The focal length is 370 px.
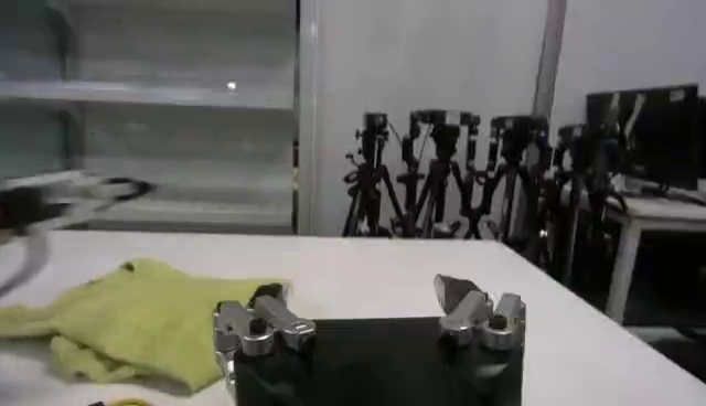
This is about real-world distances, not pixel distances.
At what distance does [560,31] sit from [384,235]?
1.31 meters

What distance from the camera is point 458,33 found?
5.396ft

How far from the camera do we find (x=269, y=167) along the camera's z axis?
1.52 m

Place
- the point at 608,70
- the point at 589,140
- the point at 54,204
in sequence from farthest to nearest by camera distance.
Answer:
1. the point at 608,70
2. the point at 589,140
3. the point at 54,204

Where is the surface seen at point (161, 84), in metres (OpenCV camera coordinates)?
(-0.789, -0.505, 1.460)

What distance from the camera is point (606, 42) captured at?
1.69 meters

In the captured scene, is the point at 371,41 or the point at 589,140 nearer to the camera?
the point at 589,140

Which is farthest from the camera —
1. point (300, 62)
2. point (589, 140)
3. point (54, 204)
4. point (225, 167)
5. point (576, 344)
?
point (225, 167)

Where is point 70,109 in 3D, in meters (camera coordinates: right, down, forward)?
(-1.111, -0.387, 1.397)

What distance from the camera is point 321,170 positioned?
168.4 centimetres

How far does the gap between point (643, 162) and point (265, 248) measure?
1.56 m

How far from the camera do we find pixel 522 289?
546 millimetres

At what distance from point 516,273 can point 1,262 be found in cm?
82.3

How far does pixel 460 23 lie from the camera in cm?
163.6

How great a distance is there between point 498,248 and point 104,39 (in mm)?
1617

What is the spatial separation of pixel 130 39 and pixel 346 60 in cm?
86.5

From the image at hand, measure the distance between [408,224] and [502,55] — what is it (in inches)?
38.59

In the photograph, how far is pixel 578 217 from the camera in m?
1.34

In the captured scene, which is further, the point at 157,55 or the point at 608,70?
the point at 608,70

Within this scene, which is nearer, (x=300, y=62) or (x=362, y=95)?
(x=300, y=62)

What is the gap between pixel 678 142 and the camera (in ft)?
4.21

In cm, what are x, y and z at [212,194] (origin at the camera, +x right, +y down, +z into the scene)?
(-55.5, -5.9, 139.5)

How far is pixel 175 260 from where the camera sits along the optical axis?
60.1 cm
